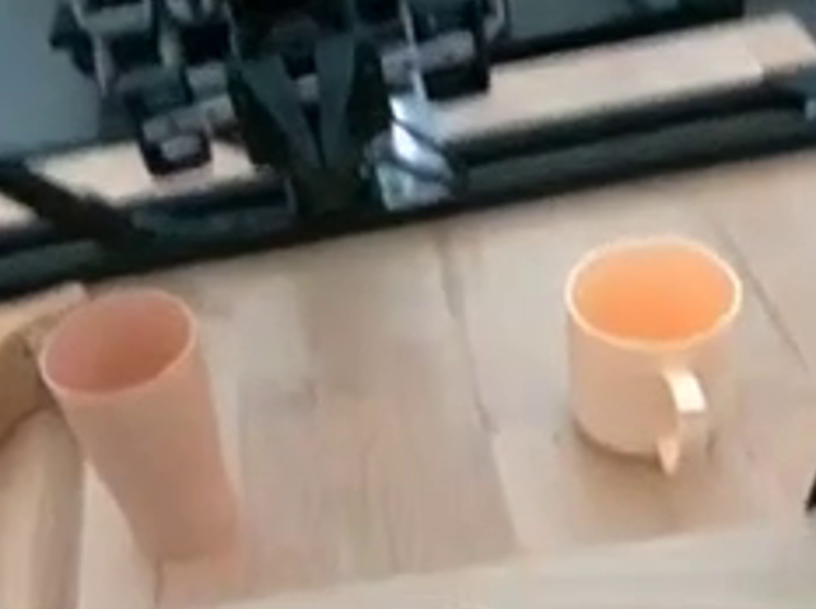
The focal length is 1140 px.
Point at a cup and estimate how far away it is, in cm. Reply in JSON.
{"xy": [656, 292], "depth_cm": 59.0}
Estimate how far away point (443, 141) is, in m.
0.81
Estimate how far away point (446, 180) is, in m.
0.78
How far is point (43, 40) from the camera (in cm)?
282.5
